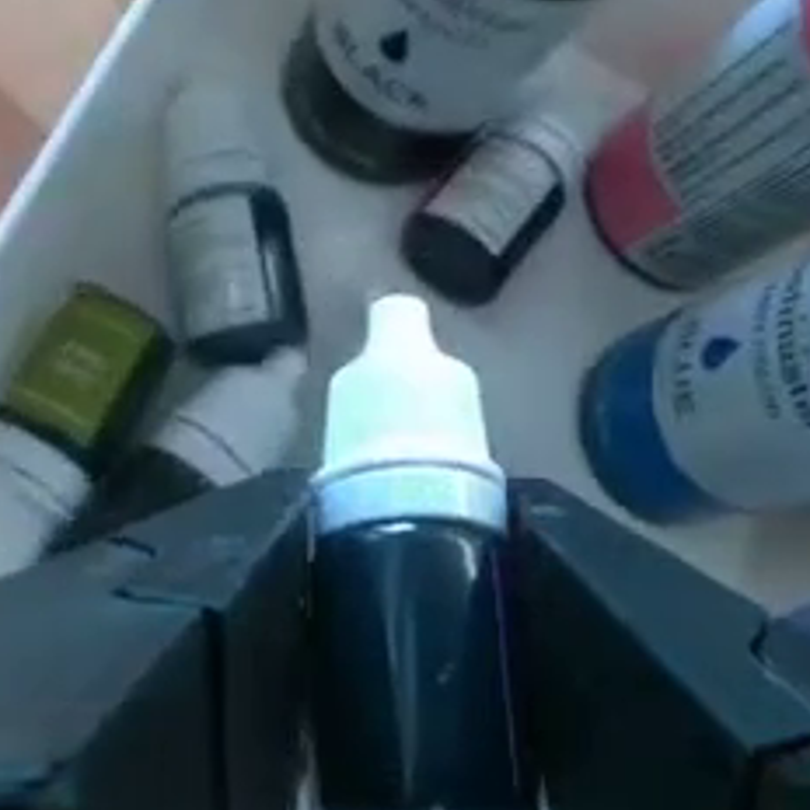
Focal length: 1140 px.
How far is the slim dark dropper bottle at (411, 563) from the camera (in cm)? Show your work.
Physical size ~ 1.5 cm
Endpoints: (312, 569), (497, 559)
Size in the image = sqrt((497 - 312)**2 + (569 - 559)**2) = 185 px
Depth = focal length * physical size / size in the image = 1140 * 1.5 / 185 = 9.2 cm
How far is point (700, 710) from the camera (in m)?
0.06
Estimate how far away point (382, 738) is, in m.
0.09
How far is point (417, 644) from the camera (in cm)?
8.9
